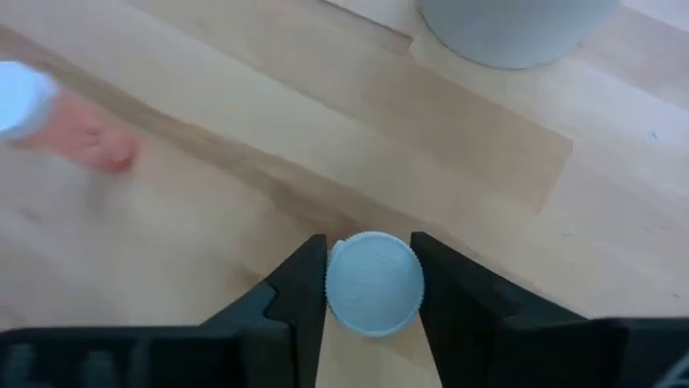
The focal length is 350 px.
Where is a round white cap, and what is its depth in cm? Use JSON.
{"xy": [374, 282], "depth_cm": 8.9}
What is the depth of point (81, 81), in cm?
19.1
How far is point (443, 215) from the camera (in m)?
0.168
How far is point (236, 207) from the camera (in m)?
0.172
